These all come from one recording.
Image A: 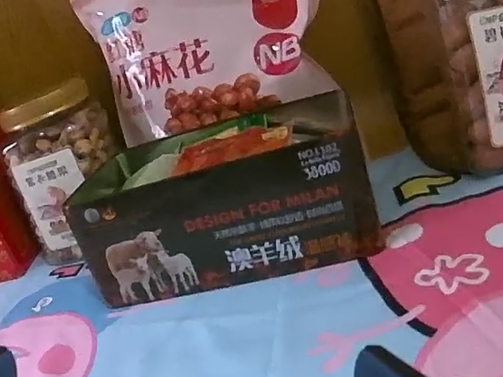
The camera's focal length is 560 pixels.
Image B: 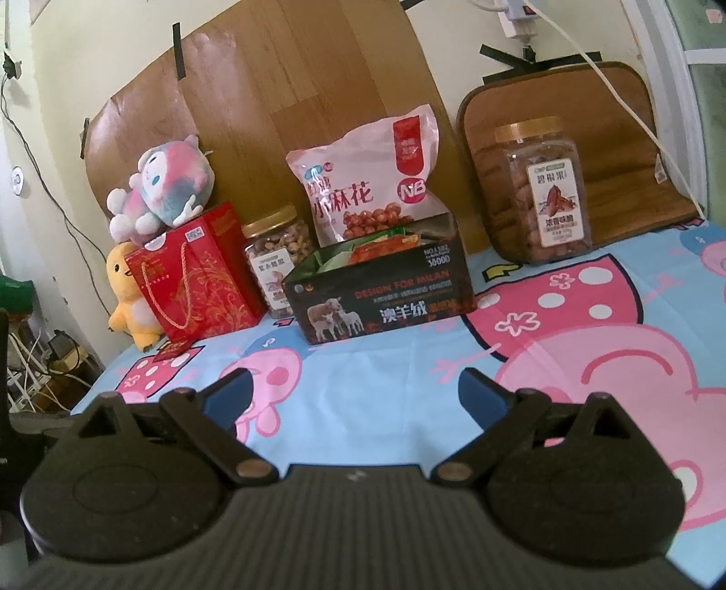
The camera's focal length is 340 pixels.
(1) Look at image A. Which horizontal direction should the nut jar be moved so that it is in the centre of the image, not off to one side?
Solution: Left.
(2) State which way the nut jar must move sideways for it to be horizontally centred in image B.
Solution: Left.
